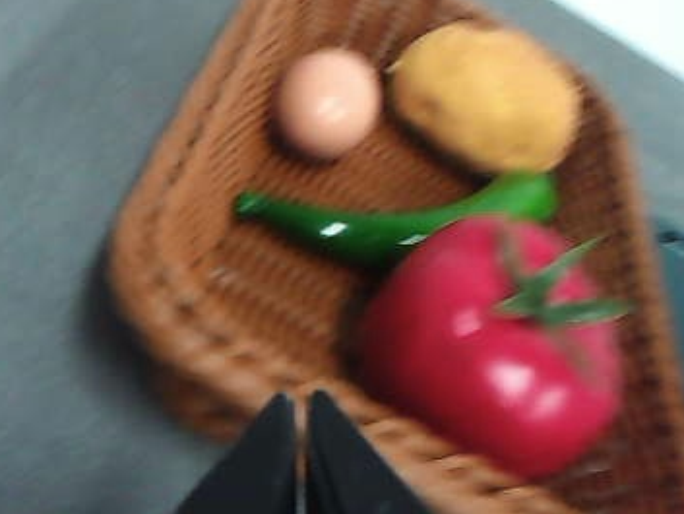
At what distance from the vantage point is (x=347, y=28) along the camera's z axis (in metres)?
0.44

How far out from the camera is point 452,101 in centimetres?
39.3

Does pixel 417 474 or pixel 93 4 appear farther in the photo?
pixel 93 4

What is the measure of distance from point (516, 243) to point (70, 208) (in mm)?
149

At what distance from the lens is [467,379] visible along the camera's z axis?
0.829 feet

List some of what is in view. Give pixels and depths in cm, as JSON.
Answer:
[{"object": "tomato", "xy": [491, 357], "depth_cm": 25.3}, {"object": "basket", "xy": [200, 303], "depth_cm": 22.3}]

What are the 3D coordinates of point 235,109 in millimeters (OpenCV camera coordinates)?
(-36, -50, 296)

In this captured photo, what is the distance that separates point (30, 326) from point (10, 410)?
0.03m

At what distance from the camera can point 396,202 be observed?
0.39m

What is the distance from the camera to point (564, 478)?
0.31 metres

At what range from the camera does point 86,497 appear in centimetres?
23.8

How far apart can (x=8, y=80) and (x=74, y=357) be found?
121mm

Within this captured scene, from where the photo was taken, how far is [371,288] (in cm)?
34.1

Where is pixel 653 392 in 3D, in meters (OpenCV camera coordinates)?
(0.106, 0.046, 0.310)

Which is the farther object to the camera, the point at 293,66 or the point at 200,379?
the point at 293,66

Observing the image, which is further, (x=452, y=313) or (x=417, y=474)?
(x=452, y=313)

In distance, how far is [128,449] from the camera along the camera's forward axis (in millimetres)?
253

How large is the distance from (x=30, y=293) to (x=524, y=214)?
0.21m
